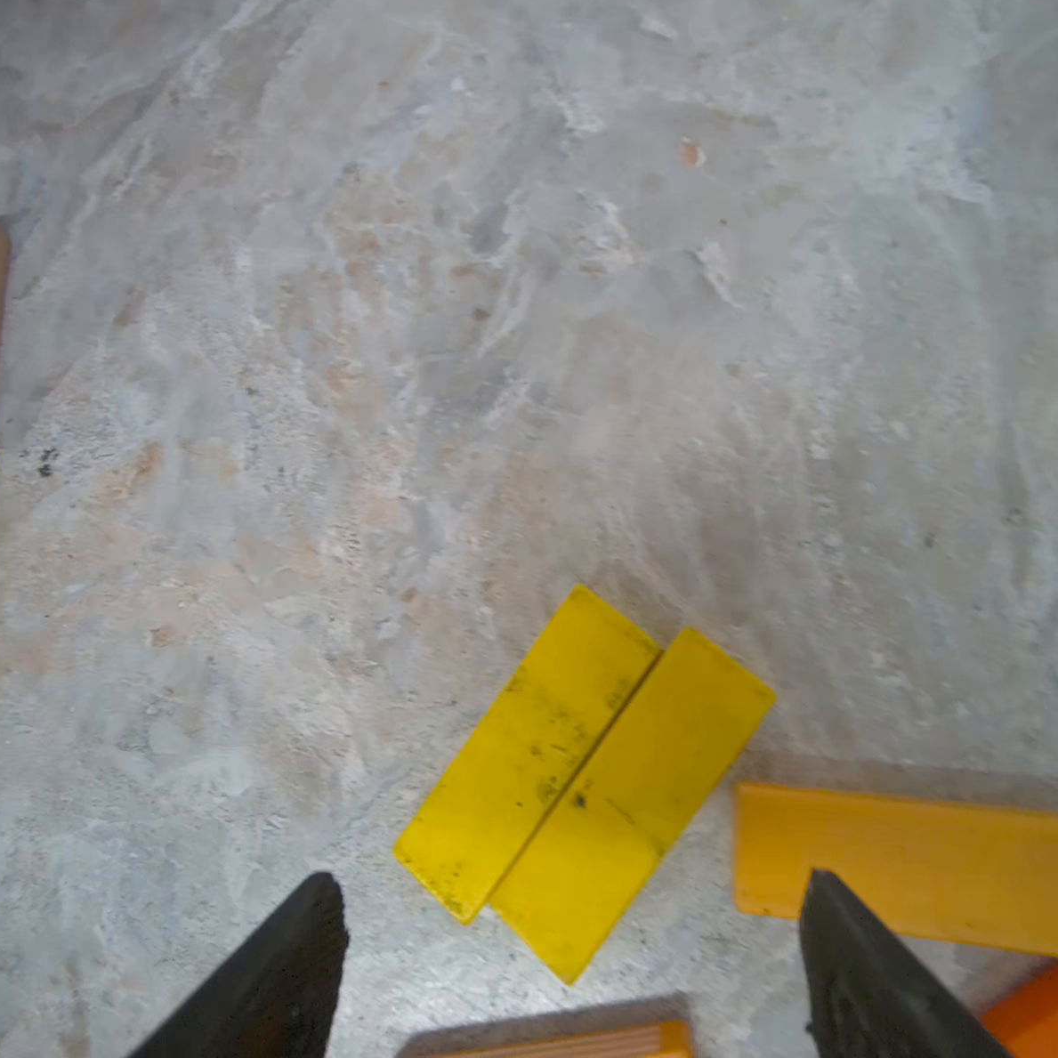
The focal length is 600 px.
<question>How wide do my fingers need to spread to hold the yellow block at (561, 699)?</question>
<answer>Approximately 2.9 cm.</answer>
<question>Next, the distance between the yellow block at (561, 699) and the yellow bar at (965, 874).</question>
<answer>The distance is about 10.7 cm.</answer>
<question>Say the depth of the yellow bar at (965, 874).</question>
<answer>It's roughly 14.5 cm from the lens.</answer>
